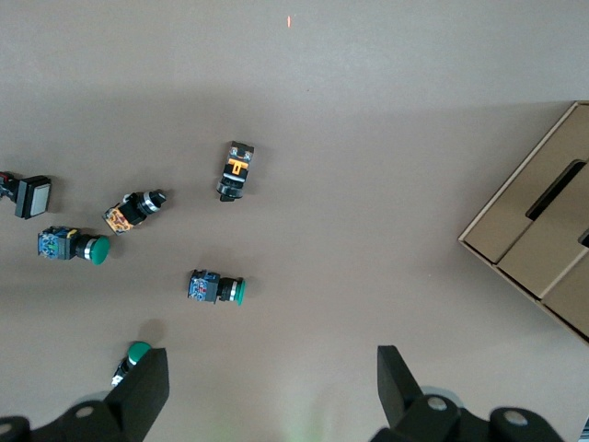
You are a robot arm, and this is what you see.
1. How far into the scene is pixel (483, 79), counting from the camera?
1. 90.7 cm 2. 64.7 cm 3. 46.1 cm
3
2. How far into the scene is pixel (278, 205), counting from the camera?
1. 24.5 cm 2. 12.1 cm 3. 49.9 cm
3
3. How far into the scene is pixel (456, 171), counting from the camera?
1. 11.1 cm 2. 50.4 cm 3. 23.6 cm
2
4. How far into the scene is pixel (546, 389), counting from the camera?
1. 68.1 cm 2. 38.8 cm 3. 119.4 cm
1
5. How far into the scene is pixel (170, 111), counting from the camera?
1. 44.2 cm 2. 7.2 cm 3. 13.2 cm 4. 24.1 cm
1
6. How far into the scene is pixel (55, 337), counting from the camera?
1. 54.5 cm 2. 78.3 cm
1
